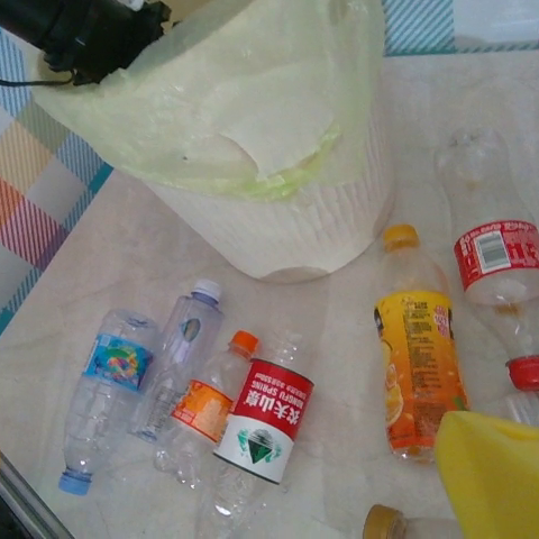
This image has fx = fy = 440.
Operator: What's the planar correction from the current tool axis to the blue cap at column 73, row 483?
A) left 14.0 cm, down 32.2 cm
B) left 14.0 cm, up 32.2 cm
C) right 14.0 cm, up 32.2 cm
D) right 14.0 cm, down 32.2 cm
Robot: A) left 14.0 cm, down 32.2 cm
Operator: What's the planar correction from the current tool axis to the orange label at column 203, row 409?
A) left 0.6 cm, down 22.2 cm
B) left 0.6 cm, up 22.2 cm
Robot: A) left 0.6 cm, down 22.2 cm
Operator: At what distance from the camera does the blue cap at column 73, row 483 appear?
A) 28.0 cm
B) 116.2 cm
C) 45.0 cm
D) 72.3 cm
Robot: C) 45.0 cm
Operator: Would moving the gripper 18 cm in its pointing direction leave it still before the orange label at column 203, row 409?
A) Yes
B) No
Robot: A) Yes
